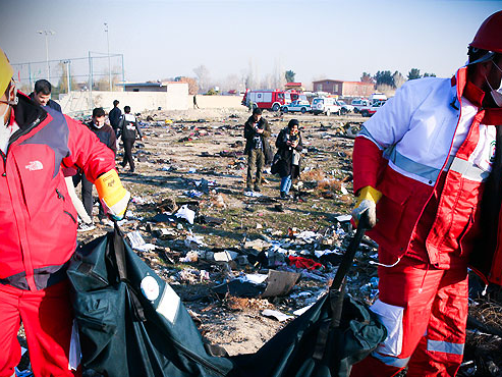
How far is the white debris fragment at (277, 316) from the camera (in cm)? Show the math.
Edge pixels: (261, 310), (290, 320)
Real size ≈ 27.1 cm
Size in pixels = √((290 - 261)² + (320 - 310)²) = 31 px
Focal length ≈ 420 px
Depth = focal length × real size / size in pixels = 420 × 27.1 / 31 = 367.2 cm
